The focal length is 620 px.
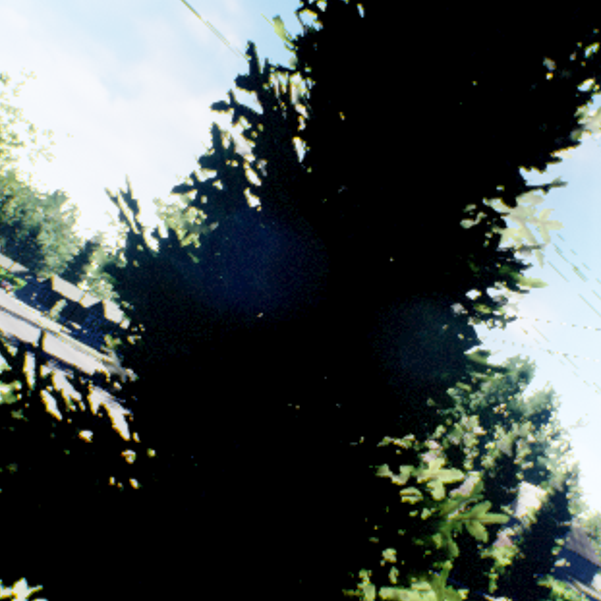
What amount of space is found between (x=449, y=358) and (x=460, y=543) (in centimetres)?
3481

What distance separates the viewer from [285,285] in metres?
5.48

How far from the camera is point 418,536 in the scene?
445 cm

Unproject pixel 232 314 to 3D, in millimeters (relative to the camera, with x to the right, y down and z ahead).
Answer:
(-553, 124, 5429)

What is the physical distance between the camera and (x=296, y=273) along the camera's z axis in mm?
4974

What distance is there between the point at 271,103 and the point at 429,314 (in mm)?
2500

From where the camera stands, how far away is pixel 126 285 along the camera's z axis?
5326mm

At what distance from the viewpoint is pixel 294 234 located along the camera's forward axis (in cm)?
501

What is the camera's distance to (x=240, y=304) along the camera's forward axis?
19.1 ft

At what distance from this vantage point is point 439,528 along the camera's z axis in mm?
4404

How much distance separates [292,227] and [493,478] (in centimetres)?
3465

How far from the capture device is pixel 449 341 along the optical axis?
469cm

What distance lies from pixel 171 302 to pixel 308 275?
1.18 metres

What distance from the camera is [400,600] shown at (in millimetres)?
5598

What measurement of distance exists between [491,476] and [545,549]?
274 inches

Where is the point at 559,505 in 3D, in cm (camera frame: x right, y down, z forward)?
(1715, 1347, 3908)

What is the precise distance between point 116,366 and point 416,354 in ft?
11.1

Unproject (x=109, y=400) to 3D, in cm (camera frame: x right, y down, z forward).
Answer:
(-1126, 610, 3825)
